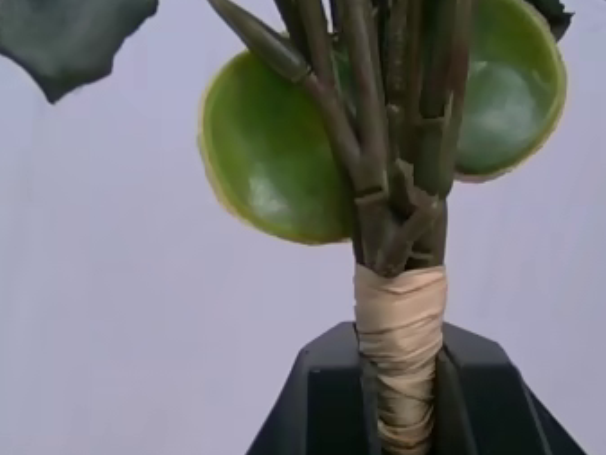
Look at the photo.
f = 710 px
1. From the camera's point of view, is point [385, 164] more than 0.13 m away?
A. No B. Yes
A.
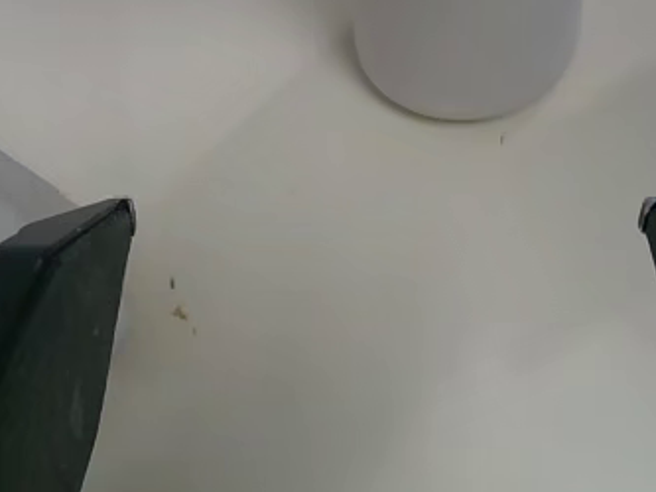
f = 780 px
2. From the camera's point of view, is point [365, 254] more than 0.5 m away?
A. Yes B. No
B.
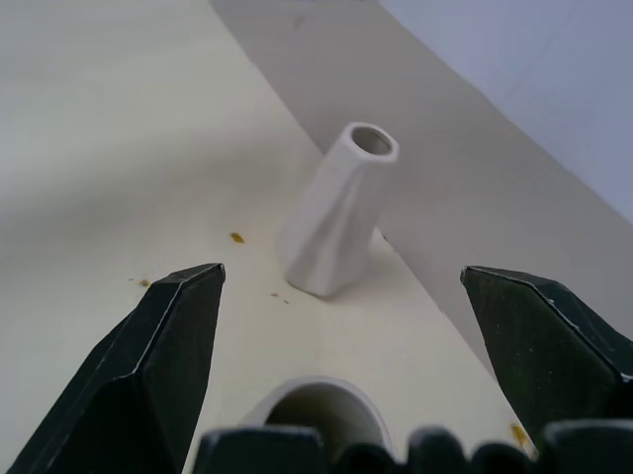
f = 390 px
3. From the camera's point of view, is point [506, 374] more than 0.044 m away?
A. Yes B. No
A.
